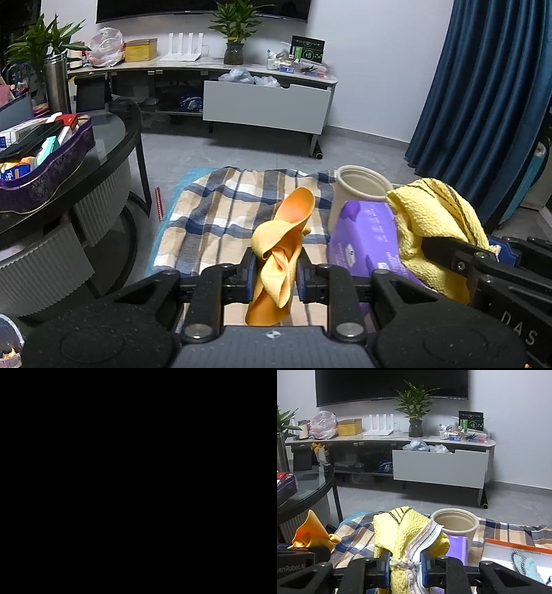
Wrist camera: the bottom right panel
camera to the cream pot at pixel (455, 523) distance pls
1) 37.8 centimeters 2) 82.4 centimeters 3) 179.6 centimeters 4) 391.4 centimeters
1

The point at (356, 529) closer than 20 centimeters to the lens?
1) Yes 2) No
2

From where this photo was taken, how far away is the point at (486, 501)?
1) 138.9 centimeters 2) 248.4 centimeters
1

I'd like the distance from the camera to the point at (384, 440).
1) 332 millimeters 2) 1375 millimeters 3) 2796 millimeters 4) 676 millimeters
2

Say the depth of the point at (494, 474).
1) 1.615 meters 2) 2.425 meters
1

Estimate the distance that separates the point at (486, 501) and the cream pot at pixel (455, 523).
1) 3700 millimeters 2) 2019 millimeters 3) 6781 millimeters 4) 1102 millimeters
4

